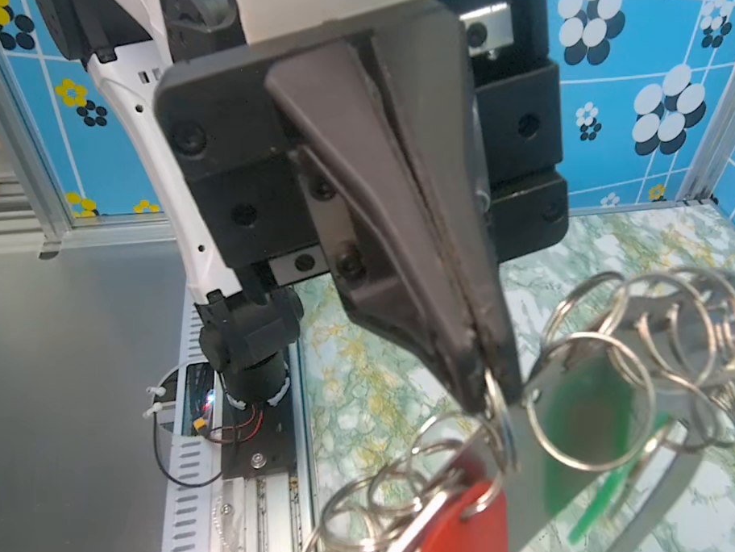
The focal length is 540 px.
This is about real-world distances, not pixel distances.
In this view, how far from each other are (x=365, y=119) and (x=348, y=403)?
512mm

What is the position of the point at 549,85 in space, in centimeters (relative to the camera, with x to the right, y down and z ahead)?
(5.1, -4.9, 14.6)

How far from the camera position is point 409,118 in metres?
0.110

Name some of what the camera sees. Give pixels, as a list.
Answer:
- green tag [588,428]
- flat silver key [407,541]

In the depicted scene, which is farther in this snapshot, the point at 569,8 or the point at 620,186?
the point at 620,186

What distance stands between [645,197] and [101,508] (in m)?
0.920

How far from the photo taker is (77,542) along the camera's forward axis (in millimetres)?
498

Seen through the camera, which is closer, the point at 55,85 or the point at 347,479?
the point at 347,479

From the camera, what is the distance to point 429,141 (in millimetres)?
106

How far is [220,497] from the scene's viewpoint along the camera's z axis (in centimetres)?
52.3

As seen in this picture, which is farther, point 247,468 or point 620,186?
point 620,186

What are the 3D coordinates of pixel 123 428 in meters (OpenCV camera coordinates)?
(-0.240, 0.147, 0.579)

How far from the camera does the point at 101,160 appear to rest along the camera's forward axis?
30.31 inches

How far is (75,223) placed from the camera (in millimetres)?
805

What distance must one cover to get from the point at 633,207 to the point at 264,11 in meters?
0.873

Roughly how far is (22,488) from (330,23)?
55.3 centimetres

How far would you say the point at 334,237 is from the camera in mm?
144

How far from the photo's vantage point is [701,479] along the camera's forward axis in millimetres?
519
